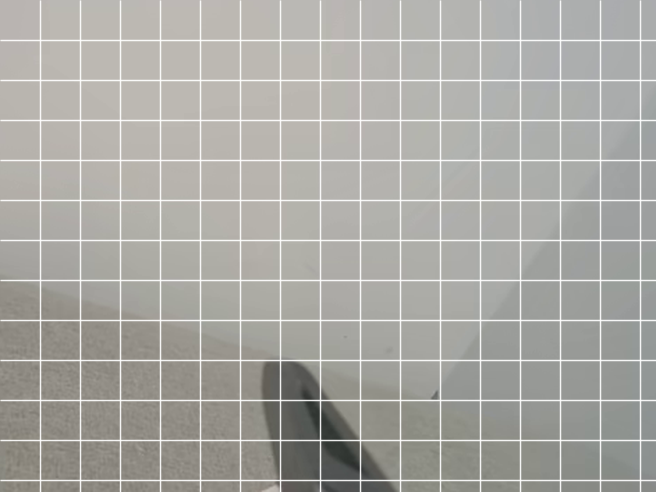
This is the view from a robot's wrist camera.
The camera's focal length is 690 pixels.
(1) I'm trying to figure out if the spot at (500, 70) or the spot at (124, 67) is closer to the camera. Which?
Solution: The spot at (124, 67)
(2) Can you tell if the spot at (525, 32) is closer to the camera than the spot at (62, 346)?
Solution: No
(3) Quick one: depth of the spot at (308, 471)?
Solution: 7.7 centimeters
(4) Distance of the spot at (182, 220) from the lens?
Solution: 66.3 centimeters
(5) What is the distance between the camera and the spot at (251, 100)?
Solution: 63.6 centimeters
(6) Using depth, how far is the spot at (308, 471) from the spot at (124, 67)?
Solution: 55.4 centimeters
